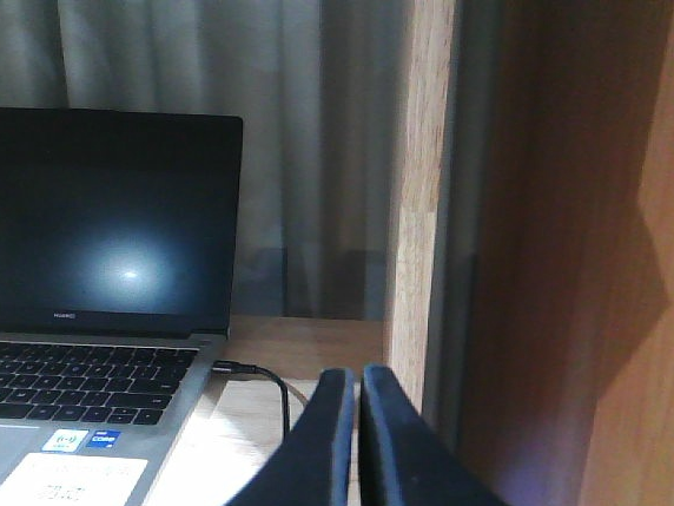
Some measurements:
### Give the lateral move that would center the gripper on the white label at column 66, row 484.
A. 17cm right
B. 17cm left
B

### Along the gripper frame's vertical axis, how far is the white label at column 66, row 484 from where the gripper points?
A. 18cm up
B. 18cm down
B

### How far in front of the end effector tip, along its axis, is the white label at column 66, row 484?
A. 19cm
B. 10cm
A

